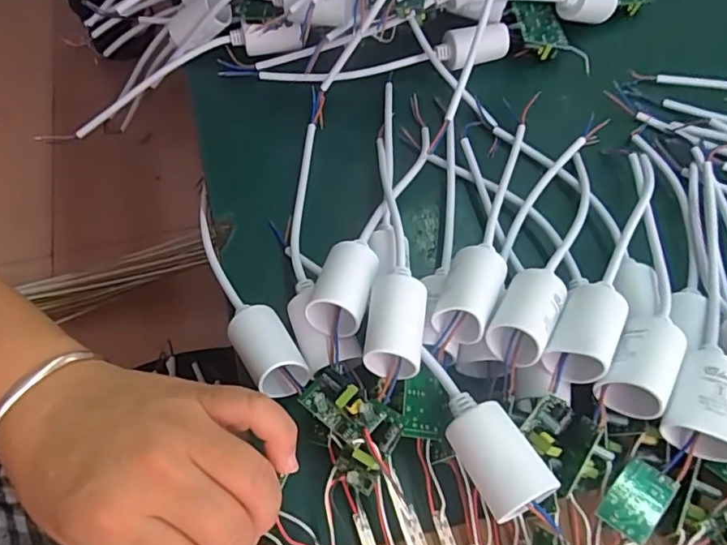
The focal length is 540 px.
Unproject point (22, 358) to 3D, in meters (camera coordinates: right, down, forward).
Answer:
(-0.147, 0.037, 0.224)

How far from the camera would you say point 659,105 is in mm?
406

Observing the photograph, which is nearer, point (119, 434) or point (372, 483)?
point (119, 434)

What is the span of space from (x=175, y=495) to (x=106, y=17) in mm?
439

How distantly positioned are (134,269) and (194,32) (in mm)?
820

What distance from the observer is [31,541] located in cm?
26.4

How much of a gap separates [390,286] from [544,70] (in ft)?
0.904

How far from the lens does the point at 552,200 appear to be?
1.147 feet

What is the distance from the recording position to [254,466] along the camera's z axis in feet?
0.685

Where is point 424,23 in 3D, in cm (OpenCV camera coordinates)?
(4.6, -18.8, 41.5)

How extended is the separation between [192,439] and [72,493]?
0.045 metres

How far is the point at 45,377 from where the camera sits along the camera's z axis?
8.73 inches

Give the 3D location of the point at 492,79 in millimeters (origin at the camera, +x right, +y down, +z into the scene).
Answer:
(102, -153, 437)

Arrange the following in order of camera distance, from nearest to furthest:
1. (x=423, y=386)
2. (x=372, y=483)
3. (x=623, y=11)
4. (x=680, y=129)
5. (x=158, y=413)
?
(x=158, y=413)
(x=372, y=483)
(x=423, y=386)
(x=680, y=129)
(x=623, y=11)

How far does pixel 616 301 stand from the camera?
10.19 inches

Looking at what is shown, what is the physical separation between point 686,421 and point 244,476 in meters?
0.190

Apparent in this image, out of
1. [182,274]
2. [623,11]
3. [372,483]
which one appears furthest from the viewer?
[182,274]

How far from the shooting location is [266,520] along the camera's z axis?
216 mm

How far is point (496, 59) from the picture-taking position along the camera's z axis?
421 mm

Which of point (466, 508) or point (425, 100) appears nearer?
point (466, 508)

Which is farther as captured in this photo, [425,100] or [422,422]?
[425,100]

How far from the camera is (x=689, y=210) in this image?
0.343 m

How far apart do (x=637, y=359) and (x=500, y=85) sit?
27.1 centimetres
